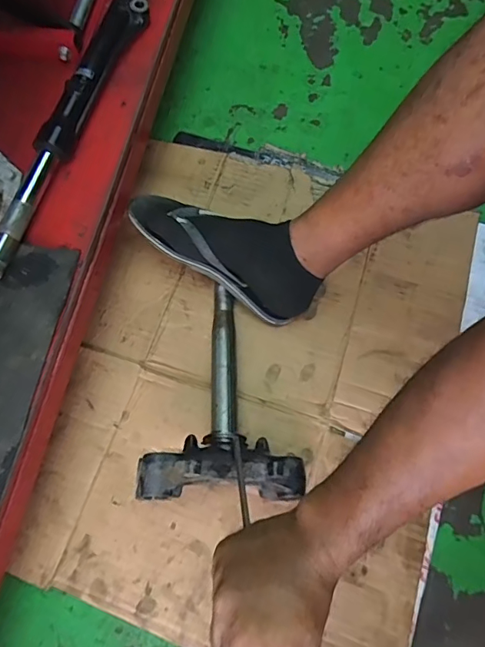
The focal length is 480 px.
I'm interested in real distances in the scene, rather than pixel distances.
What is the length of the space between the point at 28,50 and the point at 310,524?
2.179ft

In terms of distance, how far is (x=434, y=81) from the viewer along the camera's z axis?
0.389m

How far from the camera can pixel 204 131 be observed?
29.65 inches

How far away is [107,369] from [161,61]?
426mm

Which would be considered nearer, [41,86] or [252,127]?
[41,86]

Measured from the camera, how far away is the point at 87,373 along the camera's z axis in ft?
2.059

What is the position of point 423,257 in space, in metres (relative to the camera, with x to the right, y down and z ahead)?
(0.251, -0.094, 0.655)

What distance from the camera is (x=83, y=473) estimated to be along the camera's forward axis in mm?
593

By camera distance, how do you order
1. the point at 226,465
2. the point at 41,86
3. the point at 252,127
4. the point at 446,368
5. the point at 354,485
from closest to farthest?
the point at 446,368
the point at 354,485
the point at 226,465
the point at 41,86
the point at 252,127

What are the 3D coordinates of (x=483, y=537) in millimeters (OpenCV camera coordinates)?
(277, 243, 568)

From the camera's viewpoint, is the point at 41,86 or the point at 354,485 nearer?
the point at 354,485

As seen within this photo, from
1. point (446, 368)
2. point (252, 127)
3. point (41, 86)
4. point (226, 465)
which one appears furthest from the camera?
point (252, 127)

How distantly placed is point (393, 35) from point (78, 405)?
2.586 feet

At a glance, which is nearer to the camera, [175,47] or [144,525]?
[144,525]

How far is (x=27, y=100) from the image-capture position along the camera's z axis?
598 millimetres

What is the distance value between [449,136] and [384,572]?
0.461m

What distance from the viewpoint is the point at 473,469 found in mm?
331

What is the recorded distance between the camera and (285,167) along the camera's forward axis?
2.321 ft

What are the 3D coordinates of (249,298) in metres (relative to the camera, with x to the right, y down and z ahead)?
(0.009, -0.034, 0.624)

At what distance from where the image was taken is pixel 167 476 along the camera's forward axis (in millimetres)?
497

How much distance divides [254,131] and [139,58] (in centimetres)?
21.0

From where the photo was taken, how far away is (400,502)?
346mm

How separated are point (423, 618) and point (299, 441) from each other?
223mm
